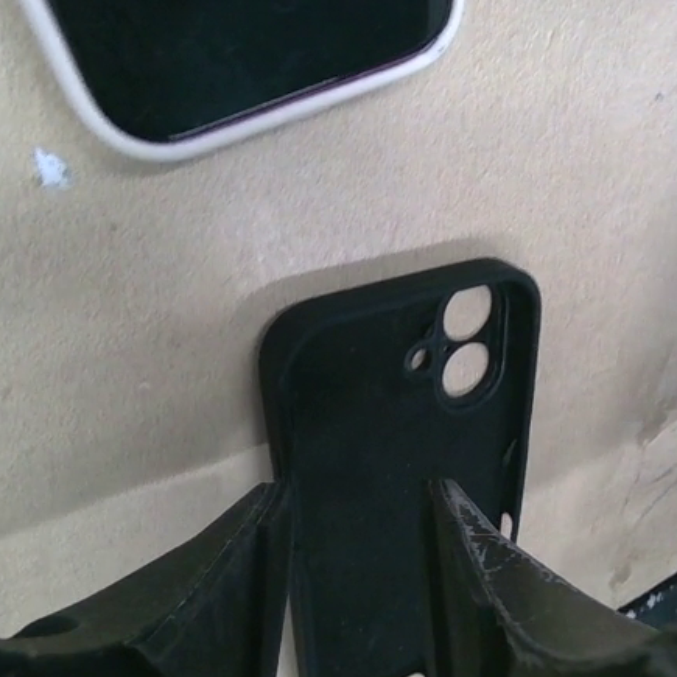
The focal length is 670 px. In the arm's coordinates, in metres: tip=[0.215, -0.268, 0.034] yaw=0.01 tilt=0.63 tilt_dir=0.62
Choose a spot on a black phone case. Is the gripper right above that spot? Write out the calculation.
Black phone case: pixel (371, 434)
Going straight down, the gripper lands at: (312, 443)
Gap right in the image ≈ 0.017 m
Gap up in the image ≈ -0.003 m
Image right, in the arm's axes = (cos(yaw), sin(yaw)) = (cos(0.01), sin(0.01)) = (1.000, 0.010)
Image up, in the arm's axes = (-sin(yaw), cos(yaw)) = (-0.010, 1.000)
Move = gap right * image right + gap up * image up = 0.017 * (1.000, 0.010) + (-0.003) * (-0.010, 1.000) = (0.017, -0.003) m
New position = tip + move = (0.215, -0.268) + (0.017, -0.003) = (0.232, -0.271) m
Length of the move = sqrt(0.017^2 + (-0.003)^2) = 0.017 m
Lined up (within 0.02 m)? 0.017 < 0.02, so yes
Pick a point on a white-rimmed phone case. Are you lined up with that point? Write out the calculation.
White-rimmed phone case: pixel (215, 139)
Going straight down, the gripper lands at: (312, 443)
Gap right in the image ≈ -0.019 m
Gap up in the image ≈ 0.074 m
Image right, in the arm's axes = (cos(yaw), sin(yaw)) = (cos(0.01), sin(0.01)) = (1.000, 0.010)
Image up, in the arm's axes = (-sin(yaw), cos(yaw)) = (-0.010, 1.000)
Move = gap right * image right + gap up * image up = -0.019 * (1.000, 0.010) + 0.074 * (-0.010, 1.000) = (-0.020, 0.074) m
New position = tip + move = (0.215, -0.268) + (-0.020, 0.074) = (0.195, -0.194) m
Length of the move = sqrt((-0.020)^2 + 0.074^2) = 0.077 m
Lined up (within 0.02 m)? 0.077 >= 0.02, so no
